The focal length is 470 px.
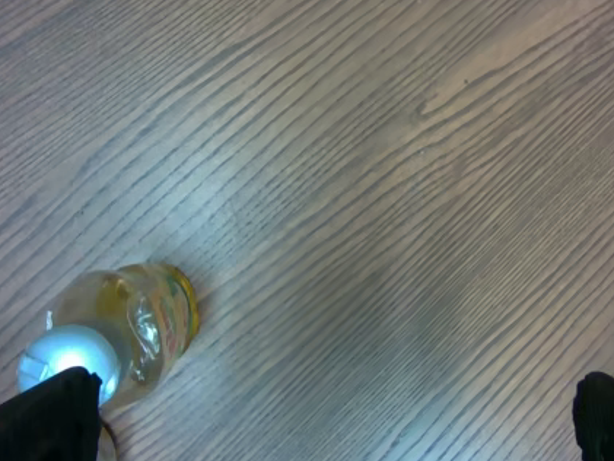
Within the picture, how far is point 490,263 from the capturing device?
0.353 meters

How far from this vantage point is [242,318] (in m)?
0.333

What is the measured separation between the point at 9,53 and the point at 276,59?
17.4 cm

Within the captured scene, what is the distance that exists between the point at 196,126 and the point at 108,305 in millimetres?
160

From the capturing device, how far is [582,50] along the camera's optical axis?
0.370 meters

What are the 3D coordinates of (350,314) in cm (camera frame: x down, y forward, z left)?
(6.0, 34.0, -3.2)

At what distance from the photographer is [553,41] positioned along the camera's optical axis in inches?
14.46

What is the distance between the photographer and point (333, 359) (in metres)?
0.338

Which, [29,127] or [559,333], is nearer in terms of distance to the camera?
[29,127]

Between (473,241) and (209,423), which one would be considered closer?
(209,423)

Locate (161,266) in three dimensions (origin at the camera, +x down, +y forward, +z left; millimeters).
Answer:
(23, 320, 95)

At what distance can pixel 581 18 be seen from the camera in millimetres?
371

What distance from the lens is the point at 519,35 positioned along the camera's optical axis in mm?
364

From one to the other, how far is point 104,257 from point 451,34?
0.302 m

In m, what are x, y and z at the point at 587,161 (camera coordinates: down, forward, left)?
(-0.057, 0.366, -0.229)

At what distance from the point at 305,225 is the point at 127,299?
0.475 ft

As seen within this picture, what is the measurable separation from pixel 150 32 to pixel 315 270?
0.201 metres

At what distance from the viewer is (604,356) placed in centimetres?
36.0

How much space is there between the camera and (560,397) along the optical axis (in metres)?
0.354

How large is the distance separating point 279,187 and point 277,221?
0.024 meters
